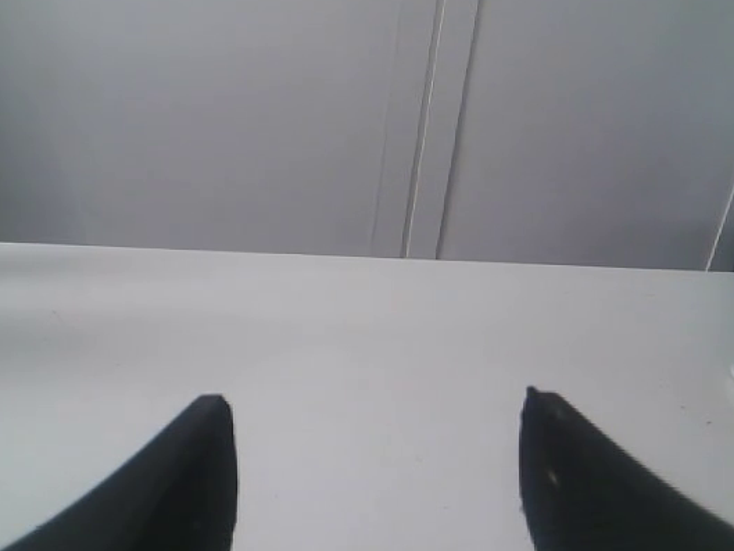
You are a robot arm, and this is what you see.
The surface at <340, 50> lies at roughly 0.99m from the camera.
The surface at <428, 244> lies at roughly 1.13m from the camera.
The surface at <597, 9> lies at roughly 1.02m from the camera.
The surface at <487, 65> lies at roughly 1.03m from the camera.
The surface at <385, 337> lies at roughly 0.59m from the camera.
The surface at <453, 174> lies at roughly 1.09m from the camera.
